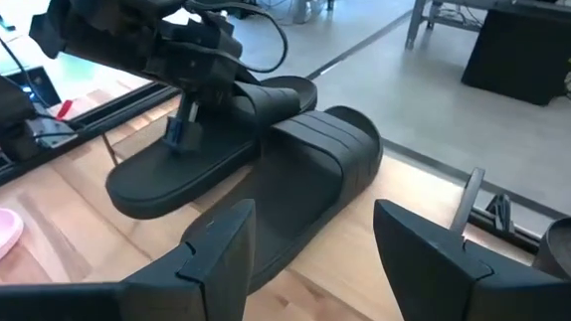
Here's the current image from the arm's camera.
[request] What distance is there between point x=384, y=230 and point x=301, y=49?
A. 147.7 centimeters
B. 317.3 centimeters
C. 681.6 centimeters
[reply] B
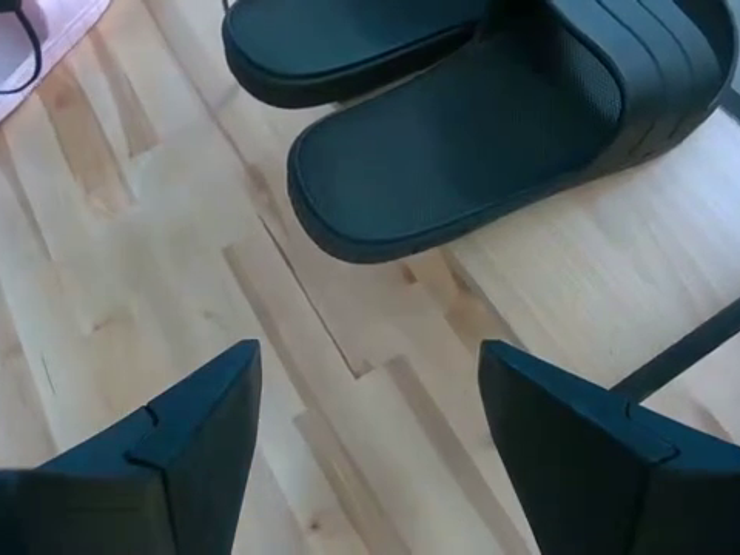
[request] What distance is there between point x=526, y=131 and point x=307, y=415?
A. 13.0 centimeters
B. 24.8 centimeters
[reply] B
